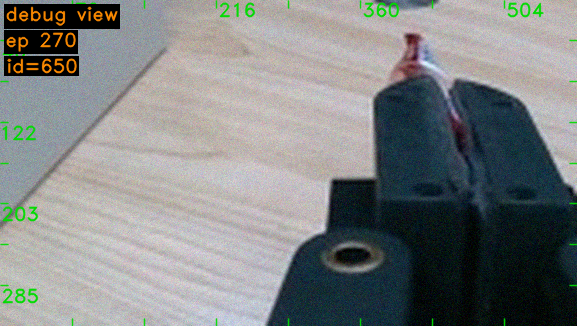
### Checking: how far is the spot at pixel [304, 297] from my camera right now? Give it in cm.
Somewhere near 6.9 cm.

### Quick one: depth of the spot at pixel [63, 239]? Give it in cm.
The camera is 25.9 cm from the spot at pixel [63, 239].

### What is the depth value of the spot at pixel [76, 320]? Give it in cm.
Roughly 23.8 cm.

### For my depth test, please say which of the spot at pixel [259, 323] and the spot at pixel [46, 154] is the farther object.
The spot at pixel [46, 154] sits farther back.

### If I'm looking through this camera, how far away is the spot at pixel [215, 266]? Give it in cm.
25.2 cm, roughly.

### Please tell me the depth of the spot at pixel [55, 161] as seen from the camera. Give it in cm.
Close to 28.0 cm.

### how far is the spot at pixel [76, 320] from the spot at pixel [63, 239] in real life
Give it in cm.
roughly 3.3 cm

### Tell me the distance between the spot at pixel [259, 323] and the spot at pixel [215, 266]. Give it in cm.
Somewhere around 2.7 cm.

